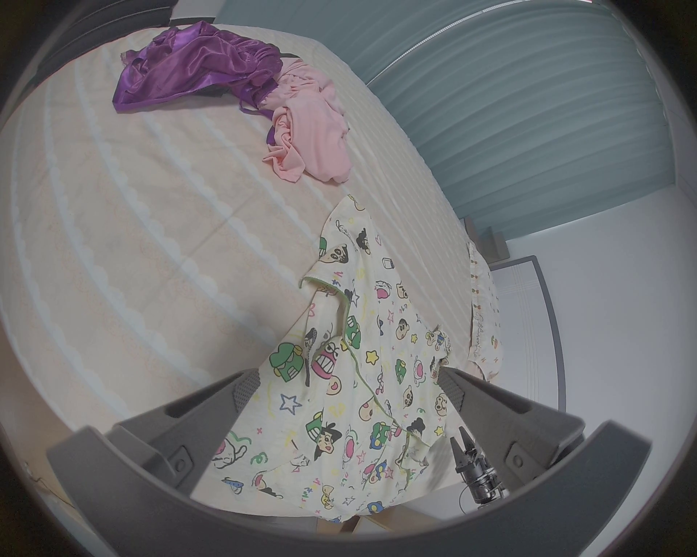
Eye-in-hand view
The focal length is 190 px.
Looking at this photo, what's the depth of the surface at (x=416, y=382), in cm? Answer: 36.6
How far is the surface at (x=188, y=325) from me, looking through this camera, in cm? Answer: 14.6
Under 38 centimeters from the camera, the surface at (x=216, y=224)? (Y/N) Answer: Y
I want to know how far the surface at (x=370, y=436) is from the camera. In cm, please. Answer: 24.7
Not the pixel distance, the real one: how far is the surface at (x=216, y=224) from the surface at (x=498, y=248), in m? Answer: 1.798
